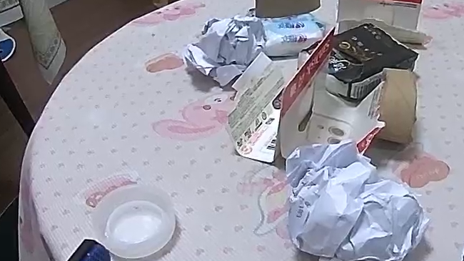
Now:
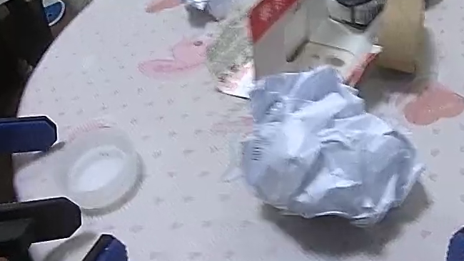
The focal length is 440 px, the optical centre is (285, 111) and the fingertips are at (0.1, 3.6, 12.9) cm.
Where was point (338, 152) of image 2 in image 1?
[375, 211]
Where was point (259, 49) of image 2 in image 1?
[284, 121]
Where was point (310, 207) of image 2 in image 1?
[352, 253]
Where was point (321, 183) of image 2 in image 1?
[362, 235]
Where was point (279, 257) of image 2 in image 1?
out of view
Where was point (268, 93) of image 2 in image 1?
[301, 161]
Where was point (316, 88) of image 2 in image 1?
[341, 158]
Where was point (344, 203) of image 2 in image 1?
[379, 250]
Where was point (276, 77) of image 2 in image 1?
[308, 148]
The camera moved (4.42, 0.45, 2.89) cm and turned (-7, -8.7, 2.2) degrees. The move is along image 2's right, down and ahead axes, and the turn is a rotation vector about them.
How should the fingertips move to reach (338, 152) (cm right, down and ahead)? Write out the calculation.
Same point in image 1: (375, 211)
Lens distortion: small
Without the rotation = (375, 211) rotated by (7, 8.7, -2.2) degrees = (448, 154)
Disparity in x = 448 - 338 = 110 px
Pixels from centre = 448 - 285 = 163 px
Depth = (focal length * move right - pixels from centre * move ahead) / disparity = (440 * 4.42 - 163 * 2.89) / 110 = (1944.8 - 471.07) / 110 = 1473.73 / 110 = 13.4 cm
Right of the camera = (x - centre x) * depth / focal length = (338 - 285) * 13.4 / 440 = 1.6 cm
Down from the camera = (y - centre y) * depth / focal length = (152 - 111) * 13.4 / 440 = 1.2 cm
From the fingertips = (right, down, depth) - fingertips = (1.6, 1.2, 13.4) - (0.1, 3.6, 12.9) = (1.5, -2.4, 0.5) cm
Is that point where the fingertips would close? no
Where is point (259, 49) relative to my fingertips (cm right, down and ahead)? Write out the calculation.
Same point in image 1: (284, 121)
Lens distortion: small
Without the rotation = (284, 121) rotated by (7, 8.7, -2.2) degrees = (351, 66)
Disparity in x = 351 - 259 = 92 px
Pixels from centre = 351 - 285 = 66 px
Depth = (focal length * move right - pixels from centre * move ahead) / disparity = (440 * 4.42 - 66 * 2.89) / 92 = (1944.8 - 190.74) / 92 = 1754.06 / 92 = 19.1 cm
Right of the camera = (x - centre x) * depth / focal length = (259 - 285) * 19.1 / 440 = -1.1 cm
Down from the camera = (y - centre y) * depth / focal length = (49 - 111) * 19.1 / 440 = -2.7 cm
From the fingertips = (right, down, depth) - fingertips = (-1.1, -2.7, 19.1) - (0.1, 3.6, 12.9) = (-1.2, -6.3, 6.2) cm
Is that point where the fingertips would close? no
